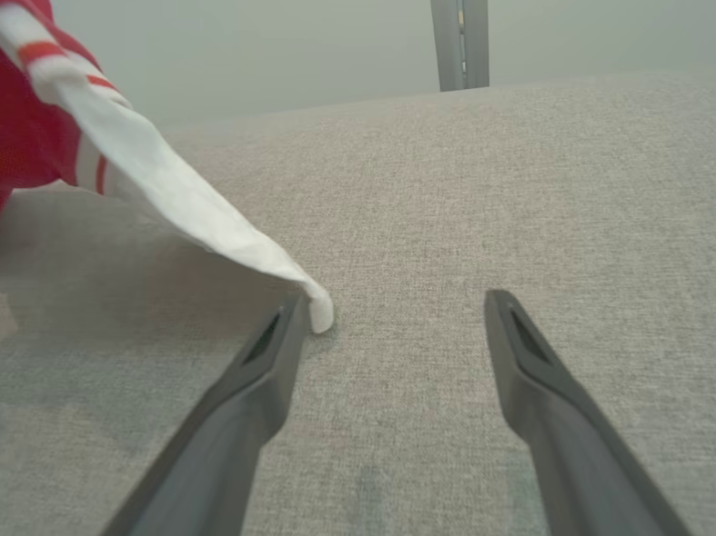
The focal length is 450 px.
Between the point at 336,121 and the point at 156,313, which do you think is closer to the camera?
the point at 156,313

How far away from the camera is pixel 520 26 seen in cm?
60.7

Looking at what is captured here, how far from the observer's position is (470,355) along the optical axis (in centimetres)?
17.0

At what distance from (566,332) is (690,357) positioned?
0.042 meters

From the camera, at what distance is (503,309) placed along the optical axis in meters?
0.097

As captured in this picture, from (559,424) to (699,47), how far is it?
0.729 m

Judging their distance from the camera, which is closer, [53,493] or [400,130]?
[53,493]

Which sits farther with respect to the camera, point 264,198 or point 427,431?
point 264,198

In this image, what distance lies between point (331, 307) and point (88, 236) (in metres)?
0.203

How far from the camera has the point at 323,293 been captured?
18.5cm

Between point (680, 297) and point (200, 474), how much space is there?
182 millimetres

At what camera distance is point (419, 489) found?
0.464 ft

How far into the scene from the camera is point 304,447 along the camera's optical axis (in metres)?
0.160

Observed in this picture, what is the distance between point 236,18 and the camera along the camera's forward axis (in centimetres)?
66.5

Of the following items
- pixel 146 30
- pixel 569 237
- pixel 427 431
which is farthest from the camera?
pixel 146 30

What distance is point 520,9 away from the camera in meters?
0.594

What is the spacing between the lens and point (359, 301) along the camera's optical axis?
20.1cm

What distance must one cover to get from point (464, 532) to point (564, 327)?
8.3 cm

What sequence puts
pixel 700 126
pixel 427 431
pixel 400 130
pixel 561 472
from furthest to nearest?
1. pixel 400 130
2. pixel 700 126
3. pixel 427 431
4. pixel 561 472

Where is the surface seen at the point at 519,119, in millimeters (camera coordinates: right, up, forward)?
(111, 102, 304)

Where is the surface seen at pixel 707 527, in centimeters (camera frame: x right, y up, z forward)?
(9.7, -7.2, 11.8)

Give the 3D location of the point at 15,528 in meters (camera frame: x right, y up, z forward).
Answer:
(-0.127, -0.097, 0.166)

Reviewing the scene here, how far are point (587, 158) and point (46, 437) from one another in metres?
0.297
